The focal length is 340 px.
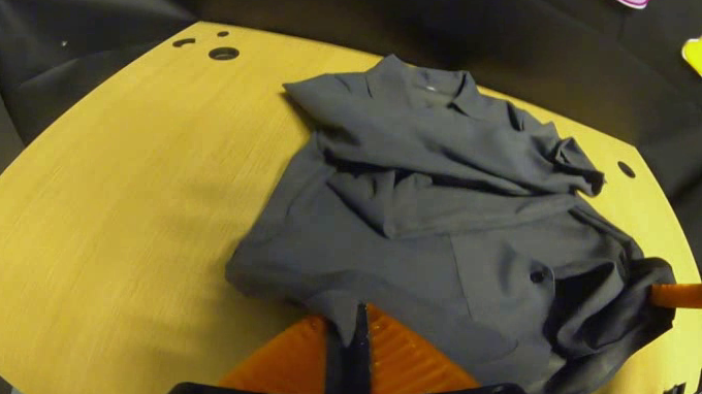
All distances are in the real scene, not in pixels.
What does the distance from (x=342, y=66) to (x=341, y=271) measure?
1.347ft

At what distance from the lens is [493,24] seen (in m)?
0.435

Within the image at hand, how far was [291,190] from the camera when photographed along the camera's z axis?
0.295m

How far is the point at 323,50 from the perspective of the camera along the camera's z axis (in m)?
0.549

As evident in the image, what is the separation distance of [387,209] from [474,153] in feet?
0.427

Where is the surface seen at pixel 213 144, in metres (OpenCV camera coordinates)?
(-0.150, -0.062, 0.332)

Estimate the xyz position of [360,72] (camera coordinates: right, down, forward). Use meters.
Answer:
(0.015, -0.215, 0.471)

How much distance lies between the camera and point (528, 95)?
574 millimetres

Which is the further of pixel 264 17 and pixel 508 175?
pixel 264 17

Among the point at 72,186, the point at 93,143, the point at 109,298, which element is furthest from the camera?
the point at 93,143

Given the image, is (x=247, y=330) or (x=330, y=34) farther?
(x=330, y=34)

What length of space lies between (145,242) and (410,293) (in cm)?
22.5

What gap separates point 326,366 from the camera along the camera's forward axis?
0.316 ft

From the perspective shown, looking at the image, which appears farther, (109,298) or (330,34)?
(330,34)

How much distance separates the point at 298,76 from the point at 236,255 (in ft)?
1.094

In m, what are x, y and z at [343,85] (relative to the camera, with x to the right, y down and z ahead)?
(-0.011, -0.177, 0.437)

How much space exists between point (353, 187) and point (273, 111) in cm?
16.9

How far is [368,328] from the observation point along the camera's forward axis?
0.123 m

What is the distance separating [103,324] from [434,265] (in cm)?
27.9

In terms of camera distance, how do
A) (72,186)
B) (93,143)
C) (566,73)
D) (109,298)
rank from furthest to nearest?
1. (566,73)
2. (93,143)
3. (72,186)
4. (109,298)

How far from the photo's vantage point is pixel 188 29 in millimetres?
526

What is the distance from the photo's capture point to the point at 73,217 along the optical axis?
230mm

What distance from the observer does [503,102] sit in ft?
1.695
